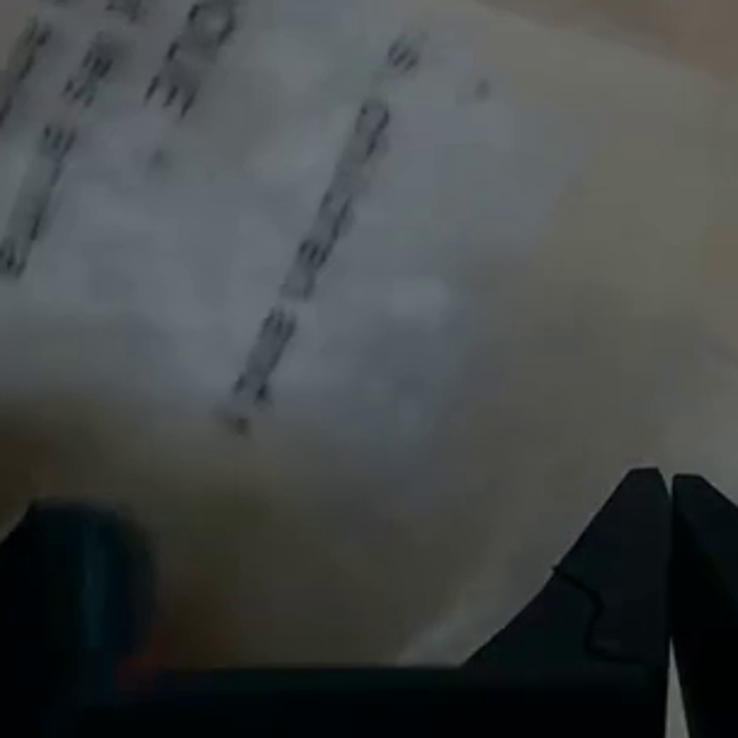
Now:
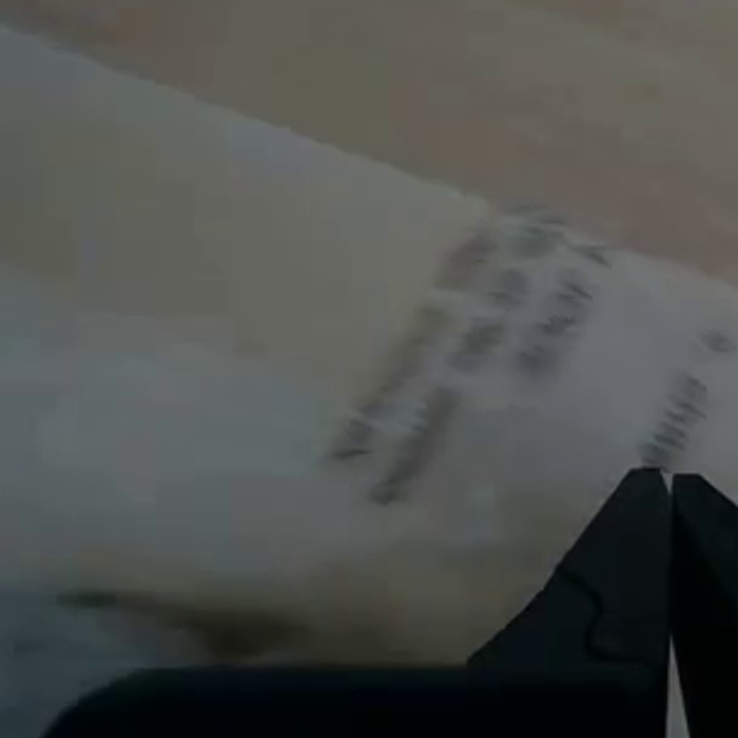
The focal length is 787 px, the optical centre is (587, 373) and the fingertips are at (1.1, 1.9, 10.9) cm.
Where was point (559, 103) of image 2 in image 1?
out of view
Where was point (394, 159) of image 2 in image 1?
out of view
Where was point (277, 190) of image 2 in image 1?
out of view
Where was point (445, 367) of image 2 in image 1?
[60, 104]
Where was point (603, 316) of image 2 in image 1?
[257, 29]
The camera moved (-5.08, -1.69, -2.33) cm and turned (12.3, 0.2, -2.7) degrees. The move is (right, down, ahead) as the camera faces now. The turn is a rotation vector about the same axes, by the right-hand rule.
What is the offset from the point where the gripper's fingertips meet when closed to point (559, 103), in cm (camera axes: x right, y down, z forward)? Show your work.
Match in image 1: out of view, so can't triangulate
Estimated depth ≈ 15.3 cm
Right of the camera = (x − centre x) × depth ÷ focal length = (559 − 587) × 15.3 ÷ 787 = -0.5 cm
Down from the camera = (y − centre y) × depth ÷ focal length = (103 − 373) × 15.3 ÷ 787 = -5.2 cm
Offset = (right, down, depth) − fingertips = (-0.5, -5.2, 15.3) − (1.1, 1.9, 10.9) = (-1.6, -7.1, 4.4) cm
Between the fingers? no
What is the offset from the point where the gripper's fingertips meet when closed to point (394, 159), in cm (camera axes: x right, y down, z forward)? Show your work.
Match in image 1: out of view, so can't triangulate
Estimated depth ≈ 14.8 cm
Right of the camera = (x − centre x) × depth ÷ focal length = (394 − 587) × 14.8 ÷ 787 = -3.6 cm
Down from the camera = (y − centre y) × depth ÷ focal length = (159 − 373) × 14.8 ÷ 787 = -4.0 cm
Offset = (right, down, depth) − fingertips = (-3.6, -4.0, 14.8) − (1.1, 1.9, 10.9) = (-4.7, -5.9, 3.9) cm
Between the fingers? no
